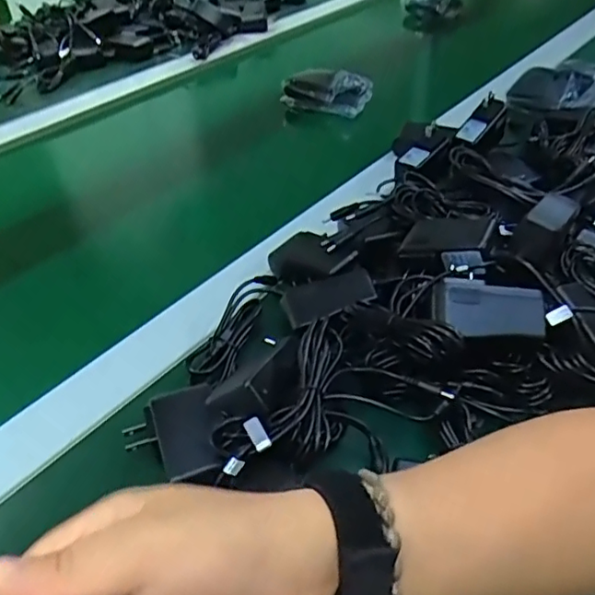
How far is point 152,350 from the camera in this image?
502 millimetres

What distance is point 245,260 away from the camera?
0.54m

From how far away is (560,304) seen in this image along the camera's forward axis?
0.40 m

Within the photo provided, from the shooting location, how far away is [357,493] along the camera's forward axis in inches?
9.59

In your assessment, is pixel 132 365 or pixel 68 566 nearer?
pixel 68 566

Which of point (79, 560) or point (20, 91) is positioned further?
point (20, 91)

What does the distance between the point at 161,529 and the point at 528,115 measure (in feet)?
2.39

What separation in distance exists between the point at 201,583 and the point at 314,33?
124.5 cm

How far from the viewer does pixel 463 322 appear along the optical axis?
383 millimetres

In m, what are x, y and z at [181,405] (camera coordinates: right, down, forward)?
(-0.074, 0.069, 0.389)

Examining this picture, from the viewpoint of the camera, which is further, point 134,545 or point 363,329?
point 363,329

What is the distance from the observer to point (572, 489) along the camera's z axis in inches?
10.85

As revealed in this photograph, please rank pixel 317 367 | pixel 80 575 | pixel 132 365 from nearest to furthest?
pixel 80 575 → pixel 317 367 → pixel 132 365

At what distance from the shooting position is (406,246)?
1.483 feet

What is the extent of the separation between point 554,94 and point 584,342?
18.46 inches

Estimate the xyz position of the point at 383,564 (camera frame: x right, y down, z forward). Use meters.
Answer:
(0.032, 0.099, 0.226)

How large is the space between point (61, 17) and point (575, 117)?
33.10 inches

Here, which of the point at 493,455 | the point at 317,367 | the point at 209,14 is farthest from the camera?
the point at 209,14

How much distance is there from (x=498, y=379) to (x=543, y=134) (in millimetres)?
383

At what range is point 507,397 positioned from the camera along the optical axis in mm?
385

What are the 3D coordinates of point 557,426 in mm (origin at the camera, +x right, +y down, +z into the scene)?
(131, 65, 305)

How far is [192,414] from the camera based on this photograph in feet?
1.26

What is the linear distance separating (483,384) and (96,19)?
35.65 inches
